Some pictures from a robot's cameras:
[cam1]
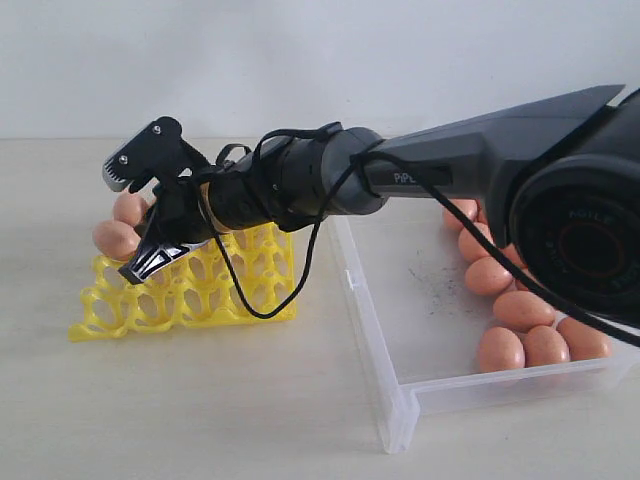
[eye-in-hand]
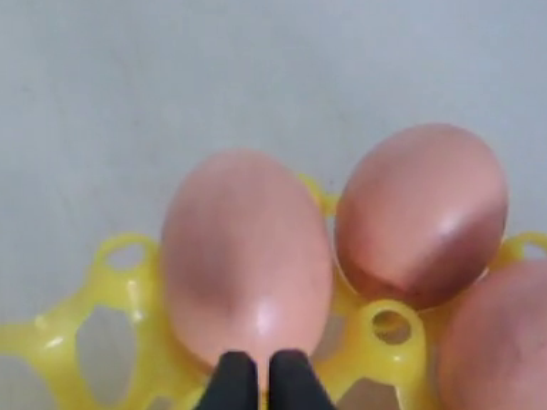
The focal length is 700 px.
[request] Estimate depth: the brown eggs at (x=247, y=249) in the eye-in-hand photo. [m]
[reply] Looks like 0.164 meters.
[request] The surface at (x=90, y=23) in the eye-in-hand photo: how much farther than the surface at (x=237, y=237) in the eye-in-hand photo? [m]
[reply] I'd say 0.128 meters.
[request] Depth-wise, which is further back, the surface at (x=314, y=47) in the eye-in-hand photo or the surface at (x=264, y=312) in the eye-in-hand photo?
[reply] Looks like the surface at (x=314, y=47) in the eye-in-hand photo.
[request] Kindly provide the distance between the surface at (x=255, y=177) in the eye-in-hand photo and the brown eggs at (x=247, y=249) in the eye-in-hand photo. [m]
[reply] That's roughly 0.021 meters.
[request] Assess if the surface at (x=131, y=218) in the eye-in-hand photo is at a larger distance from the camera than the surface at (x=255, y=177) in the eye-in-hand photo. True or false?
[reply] True.
